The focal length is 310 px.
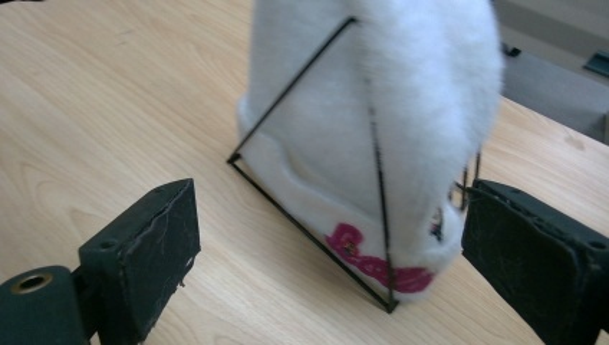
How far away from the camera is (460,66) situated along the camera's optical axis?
13.8cm

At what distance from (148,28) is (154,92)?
14.2 centimetres

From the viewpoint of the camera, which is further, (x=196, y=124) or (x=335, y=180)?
(x=196, y=124)

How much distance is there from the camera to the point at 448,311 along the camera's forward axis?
237 millimetres

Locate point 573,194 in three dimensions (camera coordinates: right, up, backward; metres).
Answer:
(0.294, -0.025, -0.337)

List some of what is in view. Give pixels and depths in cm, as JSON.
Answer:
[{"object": "white hat", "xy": [401, 108], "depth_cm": 13.7}]

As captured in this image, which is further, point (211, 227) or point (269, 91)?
point (211, 227)

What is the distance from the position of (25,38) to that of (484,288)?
56.0cm

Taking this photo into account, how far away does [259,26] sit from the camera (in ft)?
0.59

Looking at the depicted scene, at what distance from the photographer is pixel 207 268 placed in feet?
0.76

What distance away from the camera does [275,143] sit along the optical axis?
231mm

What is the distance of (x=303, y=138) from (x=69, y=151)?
0.23 meters

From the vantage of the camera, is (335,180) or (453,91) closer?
(453,91)

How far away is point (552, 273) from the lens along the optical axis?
0.211 feet

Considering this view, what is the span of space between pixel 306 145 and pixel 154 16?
38.3cm

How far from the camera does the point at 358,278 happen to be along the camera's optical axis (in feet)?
0.79

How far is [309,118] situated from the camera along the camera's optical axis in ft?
0.62

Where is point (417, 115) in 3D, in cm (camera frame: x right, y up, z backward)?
(5.0, 2.5, -13.7)
